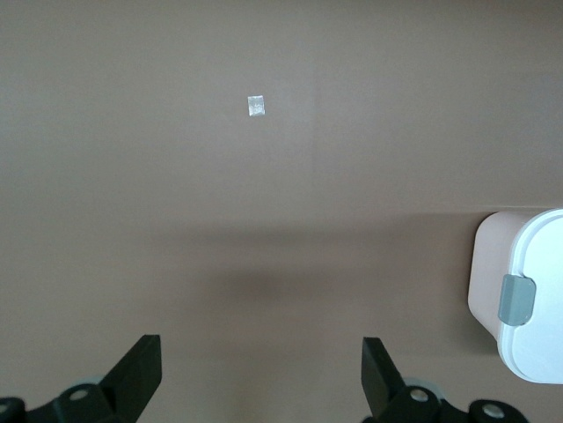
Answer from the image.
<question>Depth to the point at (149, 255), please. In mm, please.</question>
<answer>Approx. 561 mm</answer>
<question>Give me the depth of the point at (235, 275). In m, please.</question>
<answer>Approx. 0.569 m</answer>
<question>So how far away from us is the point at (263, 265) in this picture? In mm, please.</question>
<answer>Approx. 567 mm</answer>
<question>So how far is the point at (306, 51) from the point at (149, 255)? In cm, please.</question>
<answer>Approx. 40.6 cm</answer>
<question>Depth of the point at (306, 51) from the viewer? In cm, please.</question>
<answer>Approx. 50.9 cm</answer>
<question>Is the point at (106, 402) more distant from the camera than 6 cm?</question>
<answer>Yes</answer>
